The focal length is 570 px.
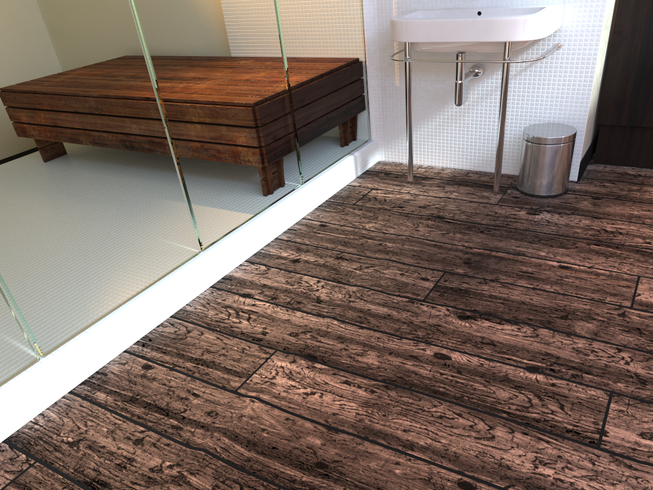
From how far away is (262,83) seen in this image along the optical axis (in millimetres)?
2158

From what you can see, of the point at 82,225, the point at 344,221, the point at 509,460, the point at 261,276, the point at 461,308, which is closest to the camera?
the point at 509,460

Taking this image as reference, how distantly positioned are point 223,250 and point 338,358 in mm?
692

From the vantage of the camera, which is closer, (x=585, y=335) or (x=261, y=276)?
(x=585, y=335)

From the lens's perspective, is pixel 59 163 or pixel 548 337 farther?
pixel 548 337

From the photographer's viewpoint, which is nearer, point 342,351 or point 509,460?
point 509,460

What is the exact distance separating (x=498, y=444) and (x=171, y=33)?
1500 mm

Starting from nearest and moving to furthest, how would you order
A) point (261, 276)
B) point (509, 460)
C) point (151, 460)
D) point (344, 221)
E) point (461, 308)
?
point (509, 460) → point (151, 460) → point (461, 308) → point (261, 276) → point (344, 221)

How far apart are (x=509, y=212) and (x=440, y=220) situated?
0.30 metres

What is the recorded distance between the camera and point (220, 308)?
6.46 feet

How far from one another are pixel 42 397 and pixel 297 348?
73 centimetres

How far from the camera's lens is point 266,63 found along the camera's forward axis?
216 cm

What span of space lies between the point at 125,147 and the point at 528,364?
4.33ft

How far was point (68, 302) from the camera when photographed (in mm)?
1615

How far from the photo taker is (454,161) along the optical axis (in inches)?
114

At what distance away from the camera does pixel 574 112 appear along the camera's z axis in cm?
249

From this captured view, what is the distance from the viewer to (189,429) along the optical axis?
1.49 m

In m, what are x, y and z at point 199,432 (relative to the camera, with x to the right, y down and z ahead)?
(-0.33, 0.43, 1.48)

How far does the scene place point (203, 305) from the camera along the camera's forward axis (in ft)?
6.54

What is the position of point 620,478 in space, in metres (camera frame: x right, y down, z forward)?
(0.65, 0.47, 1.25)

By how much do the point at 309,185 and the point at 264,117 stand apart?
441 mm

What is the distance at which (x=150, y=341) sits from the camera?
6.03ft

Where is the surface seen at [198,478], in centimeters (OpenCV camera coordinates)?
(-31, 51, 136)
